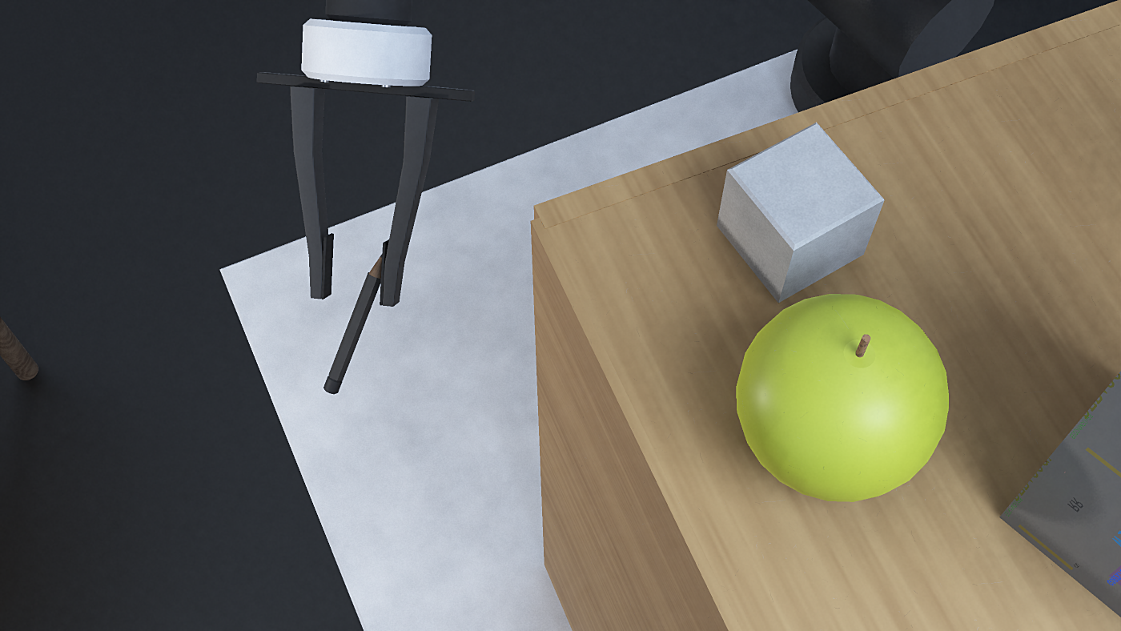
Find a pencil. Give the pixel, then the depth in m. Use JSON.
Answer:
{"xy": [354, 329], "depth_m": 0.764}

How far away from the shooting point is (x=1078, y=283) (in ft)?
1.571

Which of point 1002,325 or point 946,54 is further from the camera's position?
point 946,54

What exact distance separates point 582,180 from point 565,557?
342mm

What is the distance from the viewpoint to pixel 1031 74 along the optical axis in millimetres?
524

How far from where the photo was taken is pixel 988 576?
42.8cm

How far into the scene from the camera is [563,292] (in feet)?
1.577

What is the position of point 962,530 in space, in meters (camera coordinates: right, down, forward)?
(0.130, 0.070, 0.435)

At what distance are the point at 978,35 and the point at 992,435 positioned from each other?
1.649 metres

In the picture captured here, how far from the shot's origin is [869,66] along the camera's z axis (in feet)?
3.109

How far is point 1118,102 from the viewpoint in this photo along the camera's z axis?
1.697 feet

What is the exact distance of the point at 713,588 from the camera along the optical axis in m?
0.426

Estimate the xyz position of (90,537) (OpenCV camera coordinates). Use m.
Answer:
(-0.562, 0.266, 1.602)

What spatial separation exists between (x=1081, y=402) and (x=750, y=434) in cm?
12.5

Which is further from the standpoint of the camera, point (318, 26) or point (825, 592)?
point (318, 26)

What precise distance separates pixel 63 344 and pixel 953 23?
4.090 feet

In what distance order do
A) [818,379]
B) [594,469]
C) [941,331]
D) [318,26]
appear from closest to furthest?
[818,379]
[941,331]
[594,469]
[318,26]

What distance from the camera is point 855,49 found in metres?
0.943
